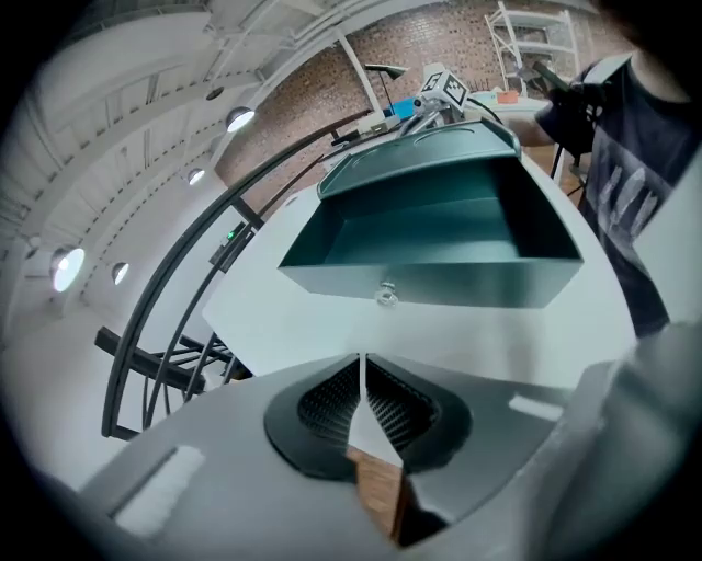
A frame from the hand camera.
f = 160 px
Of the box at x=439, y=247 and pixel x=321, y=199, is the latter farther from the camera?
Yep
How far does the camera sit from pixel x=268, y=323?
21.8cm
camera to pixel x=359, y=194 distance pls
20.9cm
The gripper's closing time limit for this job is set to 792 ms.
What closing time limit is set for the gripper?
792 ms
Depth estimate for pixel x=275, y=229, please.
45.7cm
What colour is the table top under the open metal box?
White
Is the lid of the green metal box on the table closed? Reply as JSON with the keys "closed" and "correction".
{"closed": false, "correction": "The lid of the green metal box is open."}
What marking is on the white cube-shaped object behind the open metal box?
It has black-and-white square marker patterns printed on its faces.
